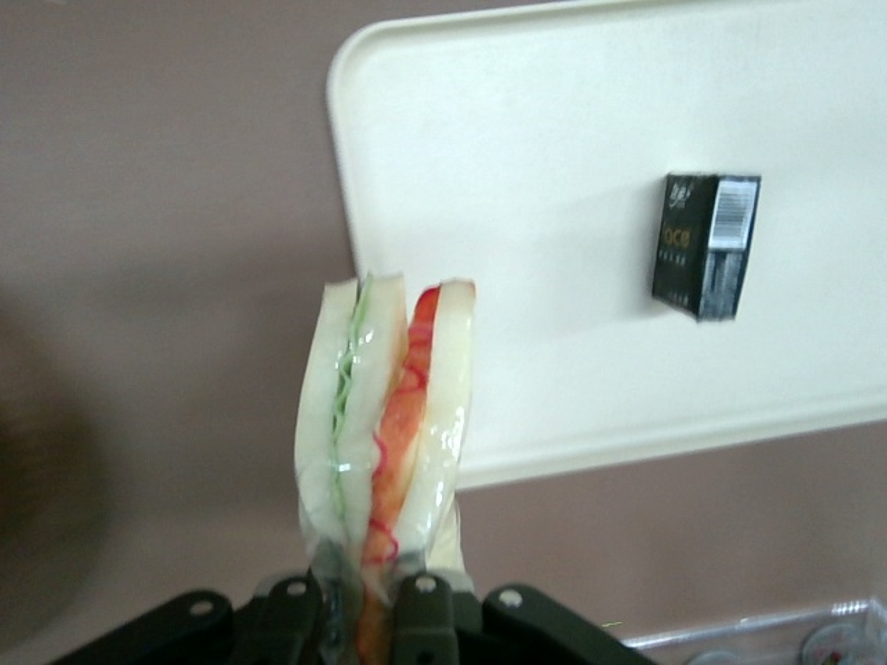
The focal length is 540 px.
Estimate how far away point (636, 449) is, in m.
0.363
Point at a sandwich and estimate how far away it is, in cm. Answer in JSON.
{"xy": [390, 431], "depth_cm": 14.2}
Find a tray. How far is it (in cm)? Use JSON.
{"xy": [555, 166], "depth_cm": 30.4}
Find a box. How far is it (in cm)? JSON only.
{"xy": [707, 245], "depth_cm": 27.4}
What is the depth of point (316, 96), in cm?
28.4
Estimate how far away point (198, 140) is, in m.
0.285
